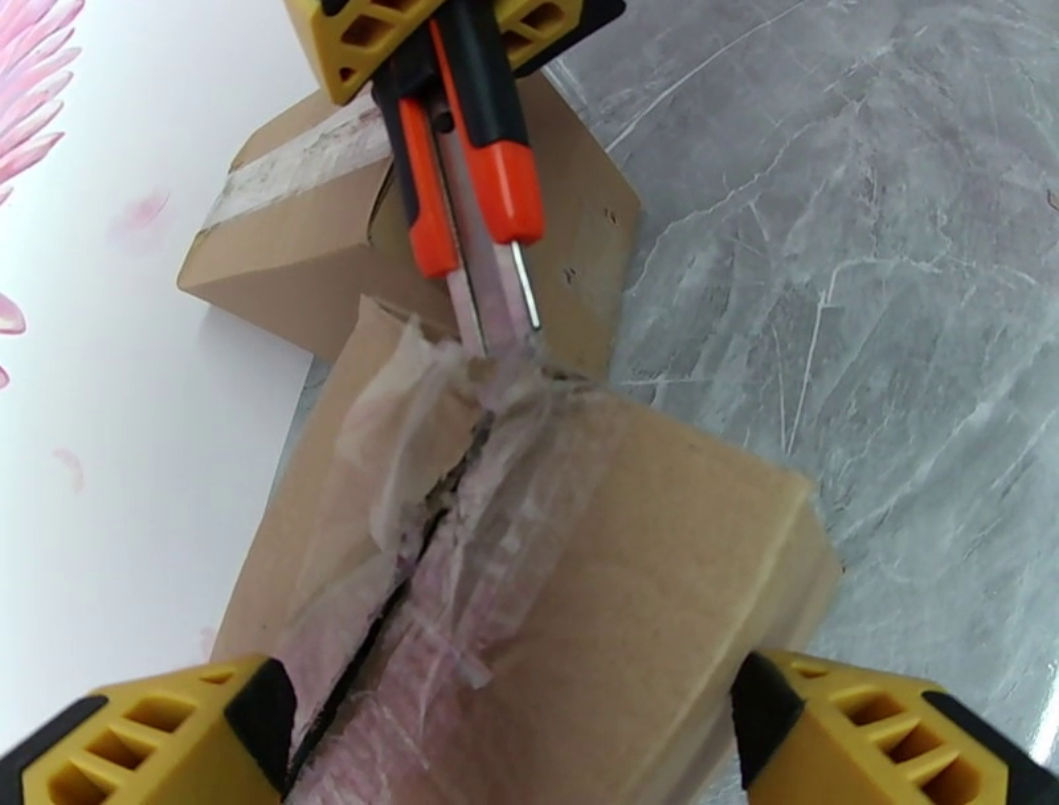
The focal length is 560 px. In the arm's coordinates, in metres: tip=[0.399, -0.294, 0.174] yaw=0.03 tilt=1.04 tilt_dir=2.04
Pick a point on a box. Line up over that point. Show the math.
Box: at (636, 569)
Where the gripper would land: (533, 688)
Offset right in the image ≈ 0.020 m
Offset up in the image ≈ 0.020 m
Image right, in the arm's axes = (cos(yaw), sin(yaw)) = (cos(0.03), sin(0.03)) = (1.000, 0.030)
Image up, in the arm's axes = (-sin(yaw), cos(yaw)) = (-0.030, 1.000)
Move = offset right × image right + offset up × image up = 0.020 × (1.000, 0.030) + 0.020 × (-0.030, 1.000) = (0.019, 0.021) m
Goal = tip + move = (0.399, -0.294) + (0.019, 0.021) = (0.418, -0.273) m
Length of the move = √(0.019² + 0.021²) = 0.028 m
Lined up before the move (within 0.02 m)? 0.028 ≥ 0.02, so no
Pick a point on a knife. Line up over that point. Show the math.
Knife: at (469, 146)
Where the gripper would land: (533, 688)
Offset right in the image ≈ 0.009 m (measured in the arm's xy plane; from this camera angle, the point appears left of the landing spot)
Offset up in the image ≈ 0.097 m
Image right, in the arm's axes = (cos(yaw), sin(yaw)) = (cos(0.03), sin(0.03)) = (1.000, 0.030)
Image up, in the arm's axes = (-sin(yaw), cos(yaw)) = (-0.030, 1.000)
Move = offset right × image right + offset up × image up = 0.009 × (1.000, 0.030) + 0.097 × (-0.030, 1.000) = (0.006, 0.097) m
Goal = tip + move = (0.399, -0.294) + (0.006, 0.097) = (0.405, -0.197) m
Length of the move = √(0.006² + 0.097²) = 0.097 m
Lined up before the move (within 0.02 m)? 0.097 ≥ 0.02, so no
